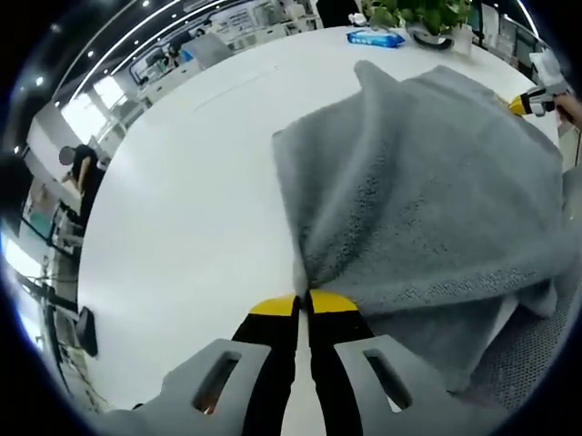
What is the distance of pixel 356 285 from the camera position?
0.12 metres

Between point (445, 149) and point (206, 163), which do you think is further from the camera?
point (206, 163)

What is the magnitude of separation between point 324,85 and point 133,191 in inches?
15.34

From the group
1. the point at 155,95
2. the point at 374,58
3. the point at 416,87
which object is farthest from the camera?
the point at 155,95

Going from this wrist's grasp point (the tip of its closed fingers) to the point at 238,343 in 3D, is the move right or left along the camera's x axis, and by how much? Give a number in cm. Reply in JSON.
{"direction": "left", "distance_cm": 2.0}

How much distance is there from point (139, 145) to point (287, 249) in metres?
0.56

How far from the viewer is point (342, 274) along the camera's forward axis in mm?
122

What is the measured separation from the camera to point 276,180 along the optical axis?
6.97 inches

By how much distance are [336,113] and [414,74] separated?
0.23 meters

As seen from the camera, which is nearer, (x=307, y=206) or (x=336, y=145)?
(x=307, y=206)

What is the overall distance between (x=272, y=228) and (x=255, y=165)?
7.8cm

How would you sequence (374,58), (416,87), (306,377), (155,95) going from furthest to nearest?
(155,95), (374,58), (416,87), (306,377)

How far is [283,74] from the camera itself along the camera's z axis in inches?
13.03

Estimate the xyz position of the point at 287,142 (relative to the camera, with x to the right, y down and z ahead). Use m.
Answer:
(-0.011, -0.074, 0.196)

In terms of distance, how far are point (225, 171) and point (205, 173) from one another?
32mm

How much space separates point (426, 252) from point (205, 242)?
7.14 inches

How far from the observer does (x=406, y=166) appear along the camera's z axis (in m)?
0.14

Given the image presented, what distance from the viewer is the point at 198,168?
8.80 inches

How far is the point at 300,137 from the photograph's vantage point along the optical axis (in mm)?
193

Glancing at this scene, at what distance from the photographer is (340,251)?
127 mm

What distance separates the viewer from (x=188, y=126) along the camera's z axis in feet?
1.03

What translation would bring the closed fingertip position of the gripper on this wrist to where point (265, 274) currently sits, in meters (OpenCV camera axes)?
(-0.022, -0.004, 0.011)

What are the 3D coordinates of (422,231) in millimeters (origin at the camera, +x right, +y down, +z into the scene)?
(89, 14, 117)

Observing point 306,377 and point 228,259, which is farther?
point 228,259

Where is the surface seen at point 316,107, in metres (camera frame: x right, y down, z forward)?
(0.024, -0.136, 0.226)

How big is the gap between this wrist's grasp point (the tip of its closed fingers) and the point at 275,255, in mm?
28

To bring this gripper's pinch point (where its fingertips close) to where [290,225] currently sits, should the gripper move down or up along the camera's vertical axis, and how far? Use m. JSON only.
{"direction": "up", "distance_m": 0.040}
